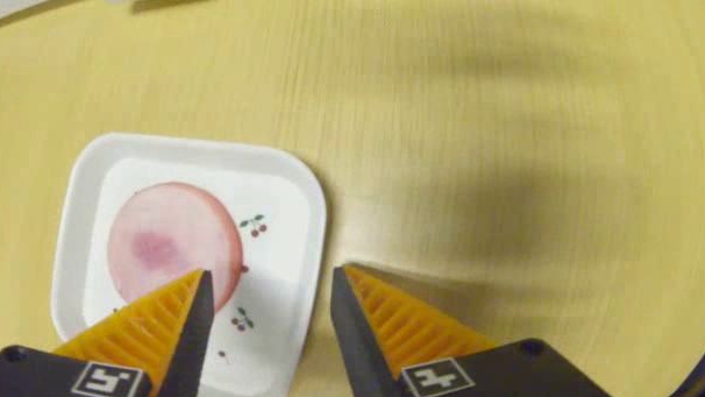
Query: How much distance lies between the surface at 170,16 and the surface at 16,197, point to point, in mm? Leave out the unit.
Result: 202
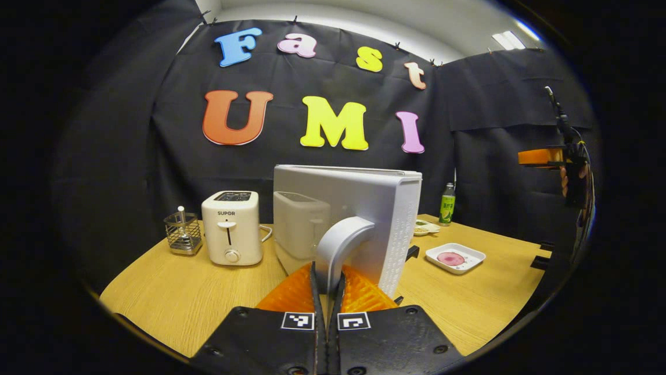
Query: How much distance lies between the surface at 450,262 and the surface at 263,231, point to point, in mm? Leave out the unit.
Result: 550
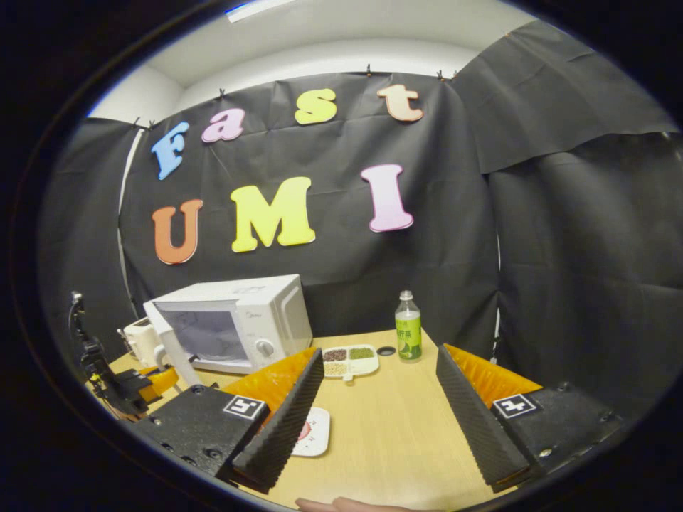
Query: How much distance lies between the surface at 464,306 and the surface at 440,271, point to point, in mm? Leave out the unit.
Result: 201
